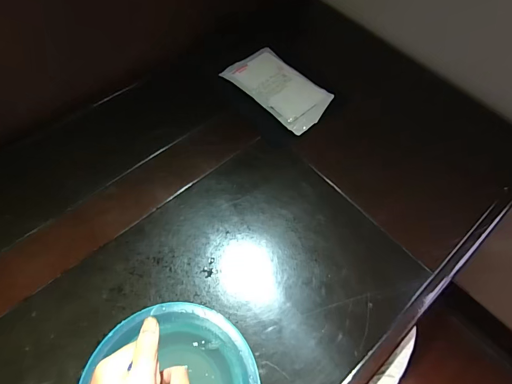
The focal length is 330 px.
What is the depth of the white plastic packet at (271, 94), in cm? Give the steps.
Edges: (238, 61), (317, 121)
Physical span ≈ 20.4 cm
Apparent span = √((317 − 238)² + (121 − 61)²) = 99 px
Distance from the camera = focal length × physical span / apparent span = 330 × 20.4 / 99 = 68.0 cm
